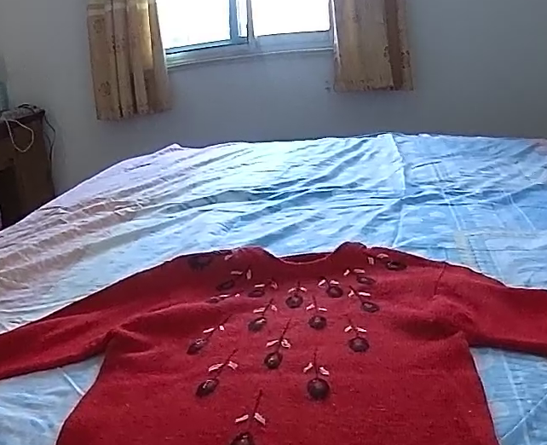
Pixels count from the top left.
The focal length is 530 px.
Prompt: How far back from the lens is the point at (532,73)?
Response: 211.6 cm

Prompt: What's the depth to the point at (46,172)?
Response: 259.9 cm

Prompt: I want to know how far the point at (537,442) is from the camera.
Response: 32.6 cm

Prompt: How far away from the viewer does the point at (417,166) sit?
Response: 116.7 cm

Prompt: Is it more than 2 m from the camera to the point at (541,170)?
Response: no

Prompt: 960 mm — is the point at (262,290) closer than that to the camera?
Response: yes

